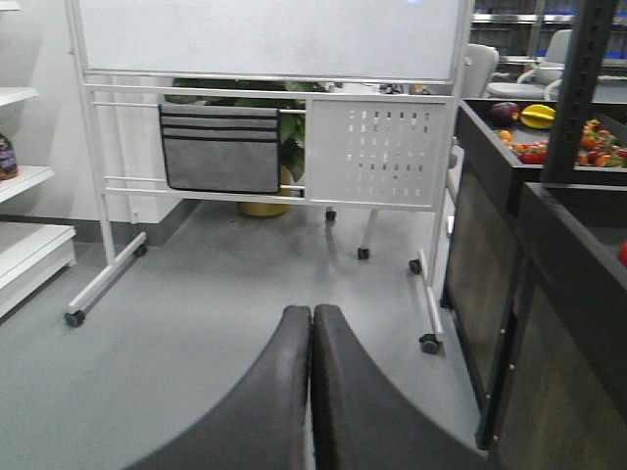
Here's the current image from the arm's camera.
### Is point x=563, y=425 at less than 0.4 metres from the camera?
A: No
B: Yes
A

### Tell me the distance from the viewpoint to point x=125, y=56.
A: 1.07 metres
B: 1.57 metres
B

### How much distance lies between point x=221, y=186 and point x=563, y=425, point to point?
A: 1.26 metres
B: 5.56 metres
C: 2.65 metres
A

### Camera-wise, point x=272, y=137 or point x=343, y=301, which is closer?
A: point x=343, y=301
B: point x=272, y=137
B

